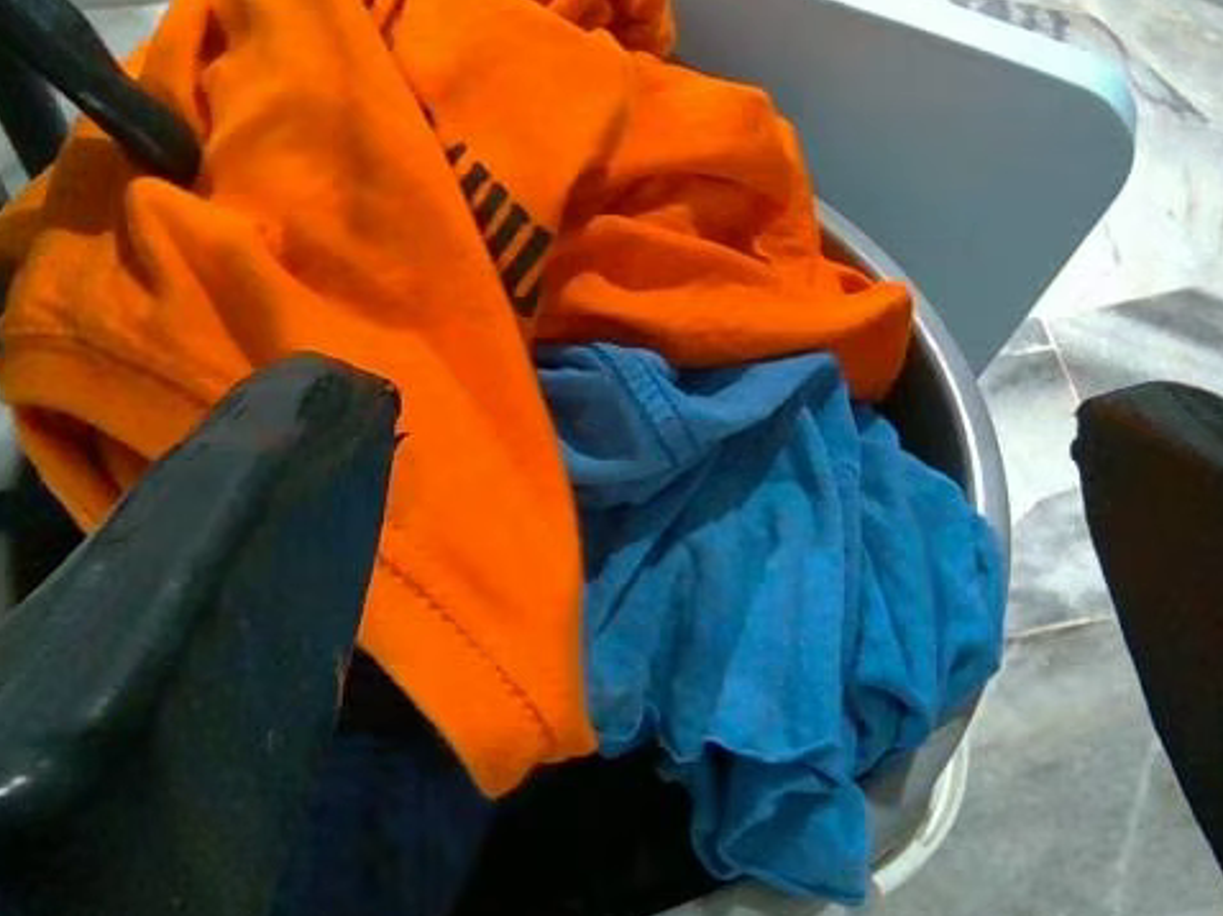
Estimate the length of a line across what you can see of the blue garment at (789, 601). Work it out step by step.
Physical span ~ 13.3 cm
Edge pixels: (753, 363), (836, 899)
Span in pixels = sqrt((836 - 753)**2 + (899 - 363)**2) = 542 px
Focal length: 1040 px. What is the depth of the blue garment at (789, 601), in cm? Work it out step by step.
Distance = focal length * physical span / span in pixels = 1040 * 13.3 / 542 = 25.5 cm
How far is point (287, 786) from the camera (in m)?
0.077
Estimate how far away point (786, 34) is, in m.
0.396
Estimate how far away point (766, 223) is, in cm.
29.4
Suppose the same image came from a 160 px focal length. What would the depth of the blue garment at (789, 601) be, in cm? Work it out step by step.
Distance = focal length * physical span / span in pixels = 160 * 13.3 / 542 = 3.9 cm
